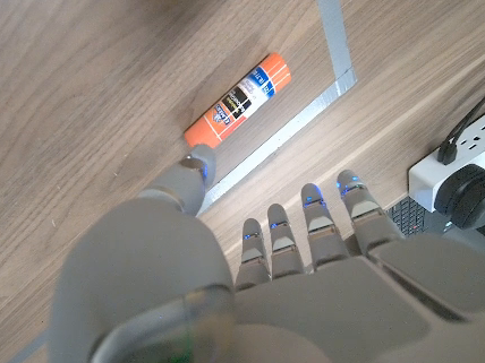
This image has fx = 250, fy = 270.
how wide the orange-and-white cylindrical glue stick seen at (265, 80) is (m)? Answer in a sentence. The physical width of the orange-and-white cylindrical glue stick seen at (265, 80) comes out to 0.025 meters.
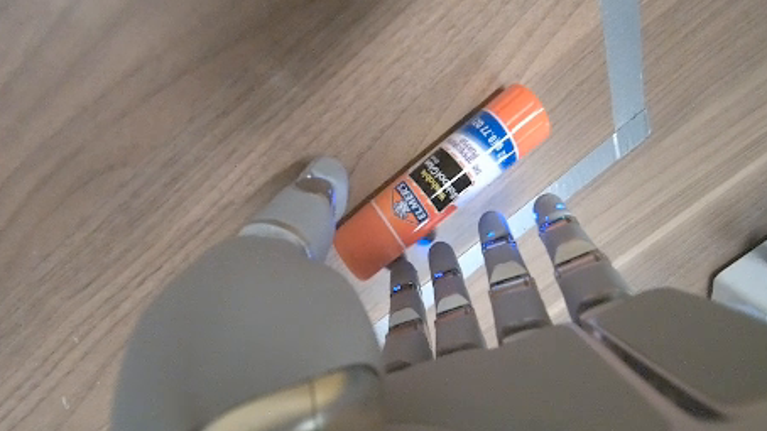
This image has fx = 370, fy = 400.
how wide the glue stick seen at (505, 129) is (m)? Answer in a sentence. The physical width of the glue stick seen at (505, 129) comes out to 0.024 meters.
